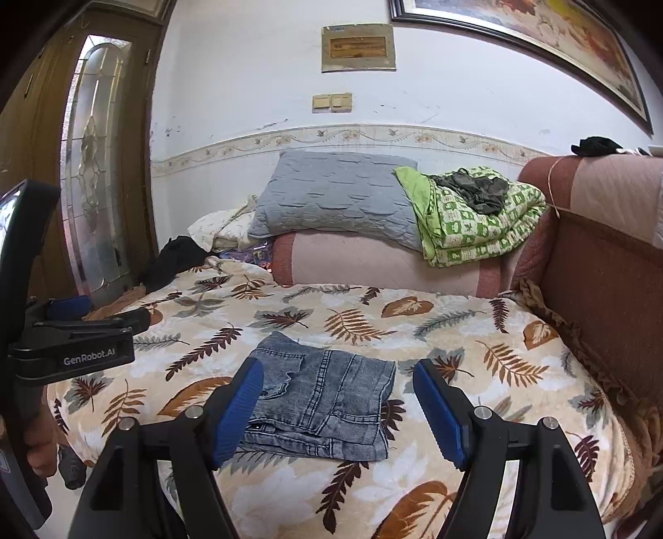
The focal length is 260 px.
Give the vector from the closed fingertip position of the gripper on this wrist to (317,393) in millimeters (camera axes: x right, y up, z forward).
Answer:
(-28, -111, 223)

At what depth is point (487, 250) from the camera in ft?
2.21

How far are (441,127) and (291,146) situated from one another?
0.66 metres

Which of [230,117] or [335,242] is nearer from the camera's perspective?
[335,242]

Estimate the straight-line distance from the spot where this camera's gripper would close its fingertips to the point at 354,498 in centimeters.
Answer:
23.2

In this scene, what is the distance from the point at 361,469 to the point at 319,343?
0.30m

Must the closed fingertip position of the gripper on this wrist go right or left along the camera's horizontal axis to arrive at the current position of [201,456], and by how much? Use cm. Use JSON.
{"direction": "left", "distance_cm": 4.2}

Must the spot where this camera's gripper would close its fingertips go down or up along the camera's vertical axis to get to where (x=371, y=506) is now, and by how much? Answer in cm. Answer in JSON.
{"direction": "down", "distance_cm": 21.5}

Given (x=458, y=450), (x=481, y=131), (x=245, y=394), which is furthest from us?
(x=481, y=131)

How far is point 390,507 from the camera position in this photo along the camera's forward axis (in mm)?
214

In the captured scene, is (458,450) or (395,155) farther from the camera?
(395,155)

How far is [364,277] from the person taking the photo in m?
0.82

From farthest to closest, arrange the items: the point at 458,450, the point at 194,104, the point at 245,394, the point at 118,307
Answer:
the point at 194,104 > the point at 118,307 > the point at 245,394 > the point at 458,450

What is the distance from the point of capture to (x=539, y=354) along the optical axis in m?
0.44

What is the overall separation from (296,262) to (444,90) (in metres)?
0.98

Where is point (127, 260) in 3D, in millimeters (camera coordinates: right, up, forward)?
(-1137, 173, 1029)

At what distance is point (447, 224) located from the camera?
2.096 feet

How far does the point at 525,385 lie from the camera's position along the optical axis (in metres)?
0.37

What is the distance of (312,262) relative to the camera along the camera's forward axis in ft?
2.79

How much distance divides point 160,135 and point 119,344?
5.249 ft

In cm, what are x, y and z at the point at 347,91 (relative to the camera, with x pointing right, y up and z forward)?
(5.2, 87.0, 84.5)

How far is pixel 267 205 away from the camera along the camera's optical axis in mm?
831

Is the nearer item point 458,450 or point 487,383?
point 458,450

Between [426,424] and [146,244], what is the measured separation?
61.28 inches

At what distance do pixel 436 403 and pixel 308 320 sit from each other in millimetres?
549

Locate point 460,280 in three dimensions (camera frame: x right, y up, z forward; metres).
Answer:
(0.406, 0.038, 0.754)

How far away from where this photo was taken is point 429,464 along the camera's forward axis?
264mm
